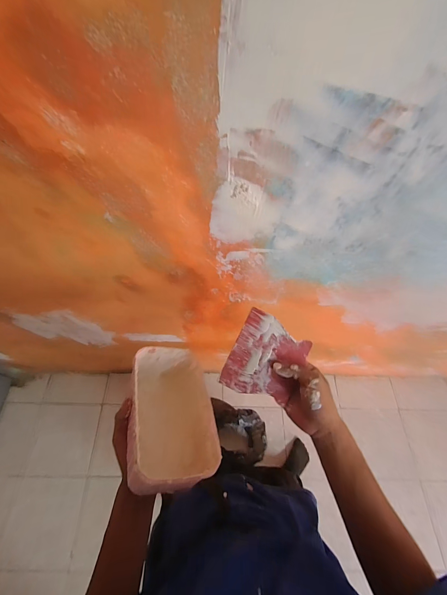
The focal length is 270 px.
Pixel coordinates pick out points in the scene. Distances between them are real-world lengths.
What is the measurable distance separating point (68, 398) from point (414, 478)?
5.581ft

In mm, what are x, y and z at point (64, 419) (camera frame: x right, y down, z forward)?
(-784, 601, 1314)

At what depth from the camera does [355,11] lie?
0.767 ft

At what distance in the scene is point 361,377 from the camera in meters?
1.407

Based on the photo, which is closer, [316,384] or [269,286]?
[316,384]

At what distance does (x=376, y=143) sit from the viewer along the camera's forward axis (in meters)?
0.330

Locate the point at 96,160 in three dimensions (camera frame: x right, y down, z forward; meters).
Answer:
(-0.168, -0.181, 0.348)

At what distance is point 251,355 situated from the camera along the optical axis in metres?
0.404

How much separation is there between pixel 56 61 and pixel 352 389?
159.1 centimetres

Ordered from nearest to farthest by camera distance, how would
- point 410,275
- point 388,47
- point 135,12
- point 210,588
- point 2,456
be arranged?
1. point 135,12
2. point 388,47
3. point 210,588
4. point 410,275
5. point 2,456

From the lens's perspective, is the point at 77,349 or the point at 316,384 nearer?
the point at 316,384

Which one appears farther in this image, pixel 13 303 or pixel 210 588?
pixel 13 303

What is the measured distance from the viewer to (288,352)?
0.406 meters

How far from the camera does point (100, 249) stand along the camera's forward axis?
0.517 meters

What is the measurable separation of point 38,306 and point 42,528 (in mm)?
1039

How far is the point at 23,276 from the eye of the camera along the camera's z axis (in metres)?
0.661

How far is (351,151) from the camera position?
0.339 metres

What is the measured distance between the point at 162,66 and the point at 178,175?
0.123 metres

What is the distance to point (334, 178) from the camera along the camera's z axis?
374mm

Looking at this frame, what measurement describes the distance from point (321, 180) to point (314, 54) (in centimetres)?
14.9

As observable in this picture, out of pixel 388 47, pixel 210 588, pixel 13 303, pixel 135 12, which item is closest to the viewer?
pixel 135 12

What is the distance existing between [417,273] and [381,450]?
3.774 feet

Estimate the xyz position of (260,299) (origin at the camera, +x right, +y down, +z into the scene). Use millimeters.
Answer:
(93, 3, 681)
